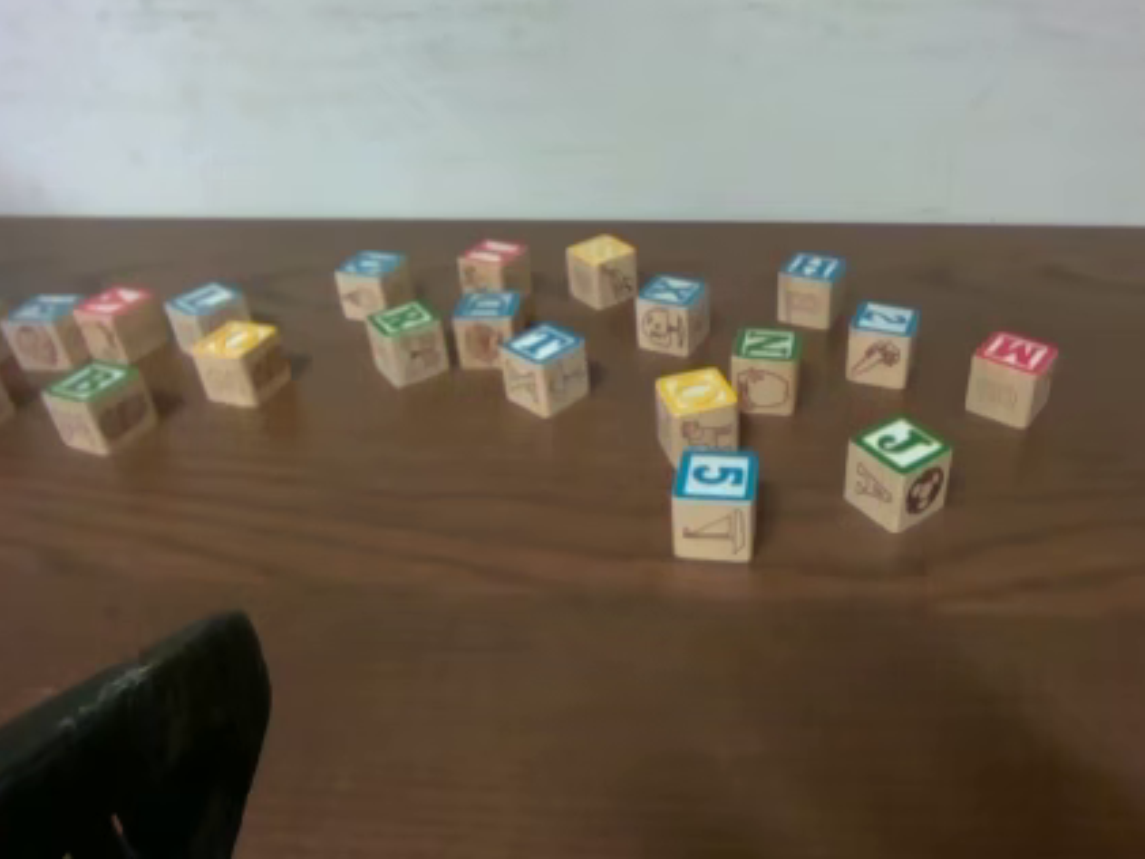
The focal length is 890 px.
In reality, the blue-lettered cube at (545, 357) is 0.04 m wide.
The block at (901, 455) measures 0.04 m across.
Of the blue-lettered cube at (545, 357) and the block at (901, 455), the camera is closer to the block.
